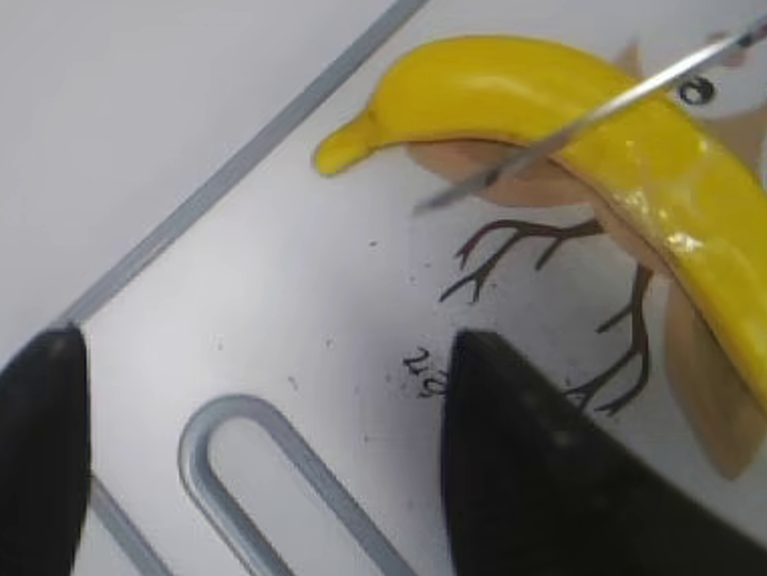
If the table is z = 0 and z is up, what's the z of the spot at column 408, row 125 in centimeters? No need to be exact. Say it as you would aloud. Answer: two centimetres
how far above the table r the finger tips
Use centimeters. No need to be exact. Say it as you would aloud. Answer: twenty-two centimetres
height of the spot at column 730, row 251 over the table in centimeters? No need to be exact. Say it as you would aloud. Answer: three centimetres
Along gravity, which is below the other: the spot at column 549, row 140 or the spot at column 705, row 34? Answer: the spot at column 705, row 34
